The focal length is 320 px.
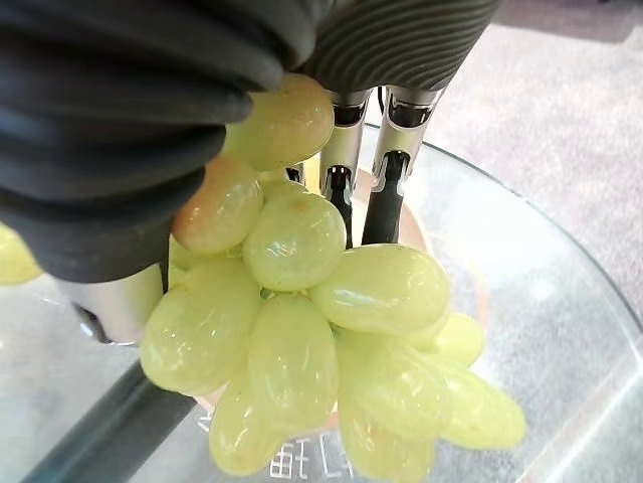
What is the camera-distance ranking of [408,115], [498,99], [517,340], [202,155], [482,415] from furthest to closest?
[498,99], [517,340], [408,115], [482,415], [202,155]

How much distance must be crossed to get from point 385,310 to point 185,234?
50mm

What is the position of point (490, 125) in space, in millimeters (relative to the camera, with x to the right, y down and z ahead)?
(402, -291, 702)

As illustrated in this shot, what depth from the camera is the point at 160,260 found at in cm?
7.1

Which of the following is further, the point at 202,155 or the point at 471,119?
the point at 471,119

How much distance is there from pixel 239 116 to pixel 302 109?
0.103 feet

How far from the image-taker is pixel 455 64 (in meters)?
0.097

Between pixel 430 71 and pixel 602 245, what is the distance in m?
0.673

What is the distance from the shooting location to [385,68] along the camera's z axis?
9.1 centimetres

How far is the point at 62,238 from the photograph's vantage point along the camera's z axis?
55 millimetres

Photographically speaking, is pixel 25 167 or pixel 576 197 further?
pixel 576 197

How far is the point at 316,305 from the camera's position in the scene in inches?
3.25

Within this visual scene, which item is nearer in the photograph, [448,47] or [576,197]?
[448,47]

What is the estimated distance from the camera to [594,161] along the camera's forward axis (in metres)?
0.628

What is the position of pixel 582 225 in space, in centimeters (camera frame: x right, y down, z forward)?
(49.7, -5.9, 57.9)

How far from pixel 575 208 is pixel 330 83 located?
2.286ft

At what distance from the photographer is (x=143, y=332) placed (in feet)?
0.262

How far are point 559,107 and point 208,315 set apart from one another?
902mm

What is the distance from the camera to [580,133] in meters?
0.657

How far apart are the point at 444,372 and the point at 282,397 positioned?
0.139ft

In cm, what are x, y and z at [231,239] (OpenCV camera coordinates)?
(-1.8, -0.4, 7.7)

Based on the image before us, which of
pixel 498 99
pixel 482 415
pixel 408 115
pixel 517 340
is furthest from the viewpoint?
pixel 498 99

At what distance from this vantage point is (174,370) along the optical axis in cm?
7.3
